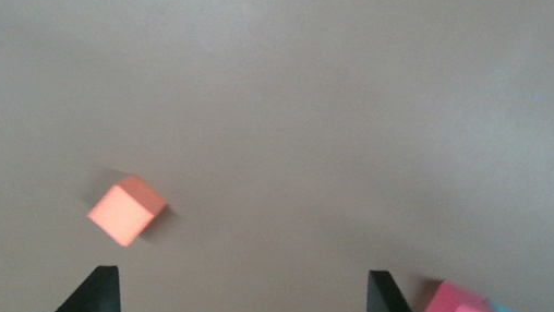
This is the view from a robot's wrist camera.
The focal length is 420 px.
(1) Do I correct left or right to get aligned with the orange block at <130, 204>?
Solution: Left.
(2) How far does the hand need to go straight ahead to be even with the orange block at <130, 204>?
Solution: 375 millimetres.
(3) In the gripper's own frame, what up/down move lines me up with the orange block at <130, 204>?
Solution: 64 millimetres down.
